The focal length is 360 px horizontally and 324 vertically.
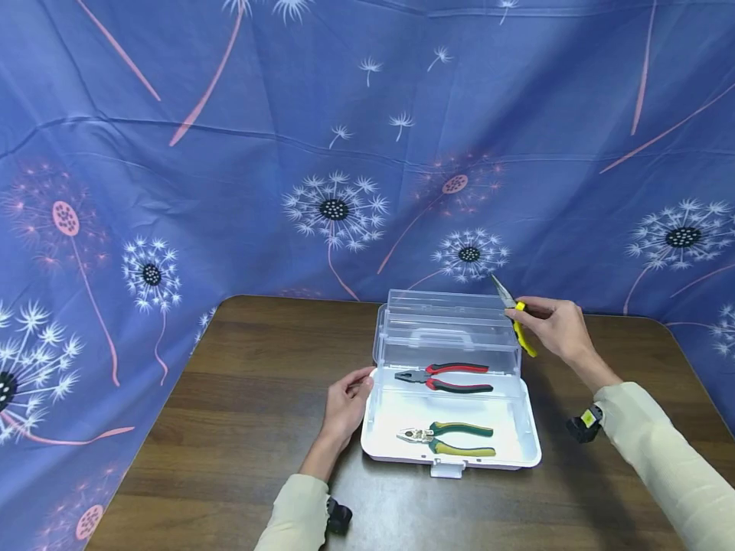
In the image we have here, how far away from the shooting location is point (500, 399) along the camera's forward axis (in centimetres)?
65.0

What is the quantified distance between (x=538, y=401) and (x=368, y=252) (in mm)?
464

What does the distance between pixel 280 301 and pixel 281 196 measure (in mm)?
348

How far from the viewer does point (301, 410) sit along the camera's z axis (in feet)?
2.121

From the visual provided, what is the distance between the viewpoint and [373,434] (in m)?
0.580

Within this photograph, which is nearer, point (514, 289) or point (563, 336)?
point (563, 336)

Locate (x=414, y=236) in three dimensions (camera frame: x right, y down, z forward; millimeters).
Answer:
(86, -80, 648)

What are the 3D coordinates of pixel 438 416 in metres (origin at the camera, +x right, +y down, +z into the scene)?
(0.126, 0.277, 0.622)

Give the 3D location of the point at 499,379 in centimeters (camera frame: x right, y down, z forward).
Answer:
(23.7, 20.5, 62.0)

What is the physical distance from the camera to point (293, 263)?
742mm

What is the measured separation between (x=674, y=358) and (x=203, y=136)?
0.950m

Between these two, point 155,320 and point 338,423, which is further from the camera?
point 155,320

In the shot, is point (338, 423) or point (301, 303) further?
point (301, 303)

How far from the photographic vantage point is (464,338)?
738mm

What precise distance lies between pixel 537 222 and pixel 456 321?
0.916ft

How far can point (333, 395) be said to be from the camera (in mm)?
553

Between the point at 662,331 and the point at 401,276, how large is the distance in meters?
0.603

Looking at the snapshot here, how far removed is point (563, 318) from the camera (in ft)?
1.589

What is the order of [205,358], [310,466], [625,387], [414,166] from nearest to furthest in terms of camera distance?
[625,387], [310,466], [414,166], [205,358]

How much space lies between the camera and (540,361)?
725 mm

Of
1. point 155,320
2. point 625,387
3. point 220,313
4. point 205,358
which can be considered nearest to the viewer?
point 625,387

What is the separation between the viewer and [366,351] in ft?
2.386

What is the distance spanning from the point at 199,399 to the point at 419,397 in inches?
15.84
